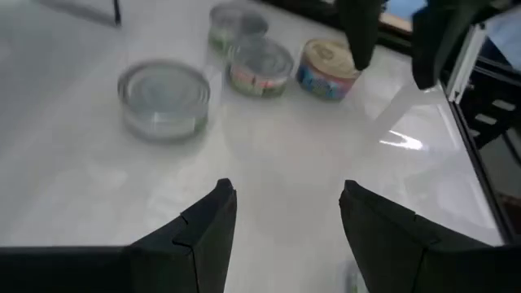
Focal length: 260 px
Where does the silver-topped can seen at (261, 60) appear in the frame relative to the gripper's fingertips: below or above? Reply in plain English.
The silver-topped can seen at (261, 60) appears above the gripper's fingertips in the frame.

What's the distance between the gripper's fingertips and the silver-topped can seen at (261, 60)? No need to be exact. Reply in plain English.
That's about 250 mm.

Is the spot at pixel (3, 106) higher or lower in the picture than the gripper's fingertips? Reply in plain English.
The spot at pixel (3, 106) is higher in the picture.

